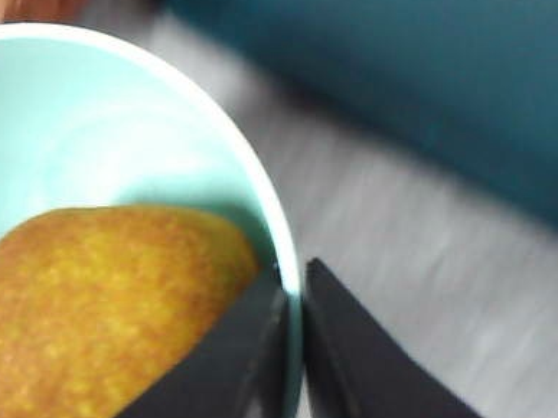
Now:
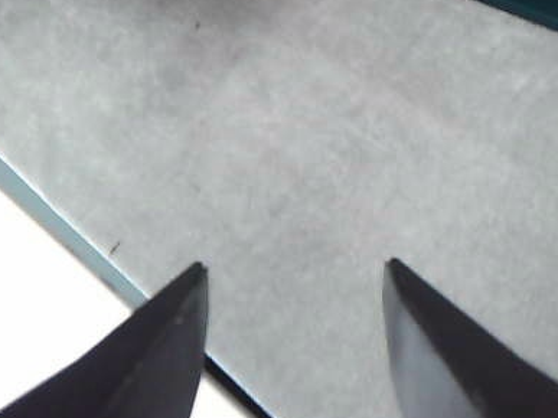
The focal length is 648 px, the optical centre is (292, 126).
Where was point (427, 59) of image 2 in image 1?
hidden
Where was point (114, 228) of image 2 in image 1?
out of view
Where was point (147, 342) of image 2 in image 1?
on the gripper
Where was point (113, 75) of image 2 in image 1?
out of view
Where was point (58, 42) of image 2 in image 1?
out of view
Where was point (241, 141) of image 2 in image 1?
hidden
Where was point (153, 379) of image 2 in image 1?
on the gripper
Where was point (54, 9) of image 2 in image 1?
out of view
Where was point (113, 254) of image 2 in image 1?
out of view
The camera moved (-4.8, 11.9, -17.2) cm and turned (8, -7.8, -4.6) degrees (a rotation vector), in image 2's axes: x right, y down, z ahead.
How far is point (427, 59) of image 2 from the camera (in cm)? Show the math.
Same point in image 1: hidden, so can't triangulate
Estimated depth ≈ 37.8 cm
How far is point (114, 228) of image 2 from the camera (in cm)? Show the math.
Same point in image 1: out of view, so can't triangulate
Estimated depth ≈ 39.8 cm
